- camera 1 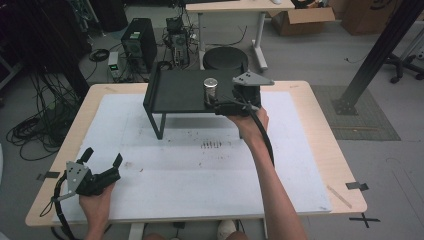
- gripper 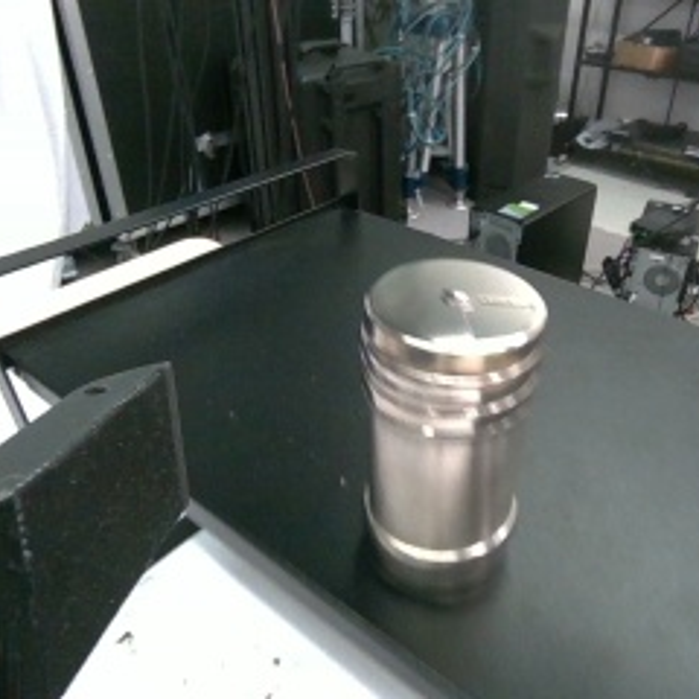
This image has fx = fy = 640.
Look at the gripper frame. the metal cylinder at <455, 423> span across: 3.4 centimeters
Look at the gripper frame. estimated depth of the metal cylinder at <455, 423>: 13.6 centimeters
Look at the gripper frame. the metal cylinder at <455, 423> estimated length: 8.9 centimeters
